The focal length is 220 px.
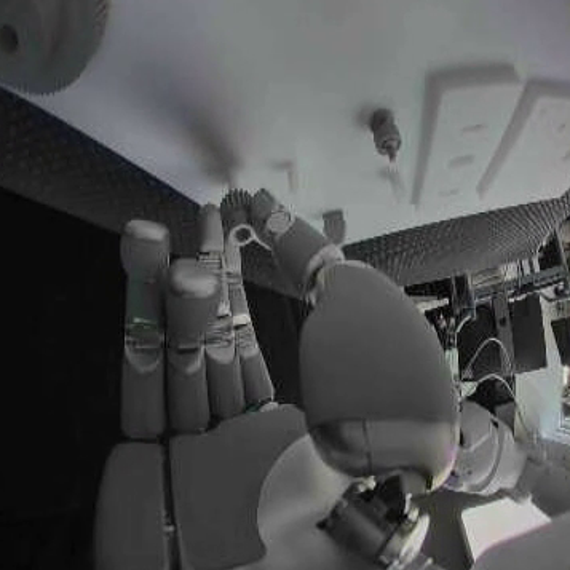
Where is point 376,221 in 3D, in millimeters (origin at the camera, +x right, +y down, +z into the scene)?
(93, -52, 205)

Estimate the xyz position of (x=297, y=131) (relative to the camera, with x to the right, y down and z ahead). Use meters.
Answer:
(0.007, -0.065, 0.103)

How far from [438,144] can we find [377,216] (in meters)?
0.098

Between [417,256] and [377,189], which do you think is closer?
[377,189]

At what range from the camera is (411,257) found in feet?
1.086

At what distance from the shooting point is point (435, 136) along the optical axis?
0.093m

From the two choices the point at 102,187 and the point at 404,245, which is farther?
the point at 404,245

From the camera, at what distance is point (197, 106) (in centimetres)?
8.1

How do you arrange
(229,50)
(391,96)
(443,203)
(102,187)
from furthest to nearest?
(443,203), (102,187), (391,96), (229,50)

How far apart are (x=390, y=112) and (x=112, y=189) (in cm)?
18.4

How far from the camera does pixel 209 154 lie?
110 millimetres

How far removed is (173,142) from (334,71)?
8.6cm

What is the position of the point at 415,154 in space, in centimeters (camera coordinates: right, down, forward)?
(8.6, -6.8, 11.6)

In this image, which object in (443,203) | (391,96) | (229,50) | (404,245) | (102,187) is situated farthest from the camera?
(404,245)

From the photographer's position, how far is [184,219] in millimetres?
176

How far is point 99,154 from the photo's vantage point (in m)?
0.089

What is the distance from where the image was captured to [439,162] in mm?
112

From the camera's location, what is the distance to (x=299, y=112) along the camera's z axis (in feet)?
0.303

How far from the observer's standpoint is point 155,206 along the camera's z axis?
15.1 cm

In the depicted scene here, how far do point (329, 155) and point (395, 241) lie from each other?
0.611ft

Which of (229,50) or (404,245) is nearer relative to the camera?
(229,50)

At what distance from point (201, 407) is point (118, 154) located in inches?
4.85

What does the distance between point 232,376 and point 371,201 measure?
155mm
